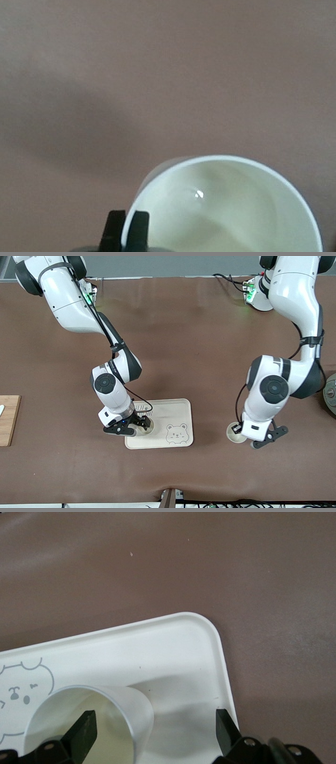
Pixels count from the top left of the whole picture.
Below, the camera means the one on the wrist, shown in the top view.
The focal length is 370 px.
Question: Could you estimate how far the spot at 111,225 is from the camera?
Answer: Roughly 14.9 cm.

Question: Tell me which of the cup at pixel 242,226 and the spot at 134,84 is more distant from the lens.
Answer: The spot at 134,84.

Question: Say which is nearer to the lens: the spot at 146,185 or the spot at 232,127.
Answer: The spot at 146,185.

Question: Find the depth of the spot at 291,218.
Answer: Roughly 16.5 cm.

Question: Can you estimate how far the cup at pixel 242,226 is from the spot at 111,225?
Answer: Roughly 7.6 cm.

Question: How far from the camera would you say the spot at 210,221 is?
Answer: Roughly 20.6 cm.

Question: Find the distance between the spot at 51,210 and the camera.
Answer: Roughly 32.9 cm.

